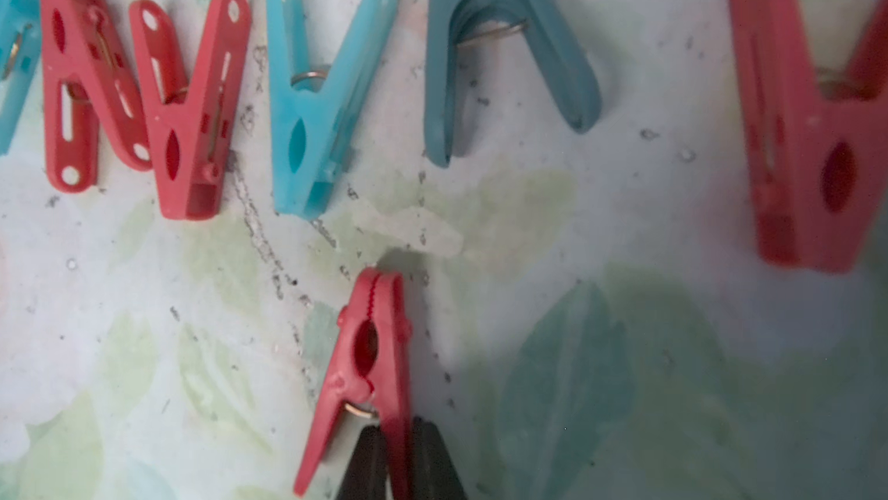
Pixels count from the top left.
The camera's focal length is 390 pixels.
Is the pointing axis of your fingers within 4 cm of the red clothespin near (367,367)? Return a boolean.
true
Which direction and how far sideways to align the fingertips with the light blue peg near (323,96), in centimeters?
The left/right displacement of the light blue peg near (323,96) relative to the tool tip is 1.6 cm to the left.
How far off is the dark teal peg near (497,17) from the hand's fingertips, in centimeters?
The dark teal peg near (497,17) is located 9.4 cm from the end effector's fingertips.
How far must the jaws travel forward to reach the level of the light blue peg near (323,96), in centimeters?
The gripper's remaining advance to be level with the light blue peg near (323,96) is 2.9 cm.
To aim straight at the light blue peg near (323,96), how far up or down in the gripper's own frame should the gripper travel, in centimeters?
Viewed through the wrist-mounted camera, the light blue peg near (323,96) is displaced vertically from the gripper's boresight by 7.0 cm up.
